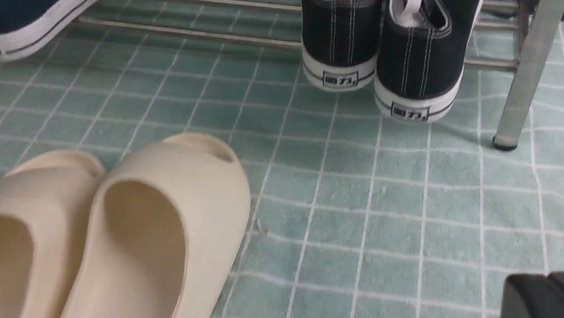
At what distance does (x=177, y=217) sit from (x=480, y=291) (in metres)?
0.24

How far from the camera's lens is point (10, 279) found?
459mm

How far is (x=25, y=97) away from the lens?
62.4cm

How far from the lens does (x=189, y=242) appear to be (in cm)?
43.9

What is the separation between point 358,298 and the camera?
0.46 metres

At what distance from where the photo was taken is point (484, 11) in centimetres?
67.0

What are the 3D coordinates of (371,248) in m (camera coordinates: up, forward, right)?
(-0.073, 0.493, 0.073)

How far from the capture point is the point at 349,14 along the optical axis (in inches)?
18.78

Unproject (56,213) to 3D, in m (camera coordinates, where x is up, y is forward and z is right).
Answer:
(-0.040, 0.453, -0.165)

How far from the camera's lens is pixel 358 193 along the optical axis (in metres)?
0.54

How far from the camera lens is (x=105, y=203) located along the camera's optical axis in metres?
0.45

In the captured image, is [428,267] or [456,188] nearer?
[428,267]

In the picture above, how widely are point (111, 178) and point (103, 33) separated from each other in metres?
0.33

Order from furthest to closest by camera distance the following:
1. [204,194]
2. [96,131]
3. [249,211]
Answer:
1. [96,131]
2. [249,211]
3. [204,194]

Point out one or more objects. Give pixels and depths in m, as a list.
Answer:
- rack post (538, 39): 0.475 m
- sneakers (389, 13): 0.475 m

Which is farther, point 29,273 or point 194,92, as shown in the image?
point 194,92

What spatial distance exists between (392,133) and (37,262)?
332mm

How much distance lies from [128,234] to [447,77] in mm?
272
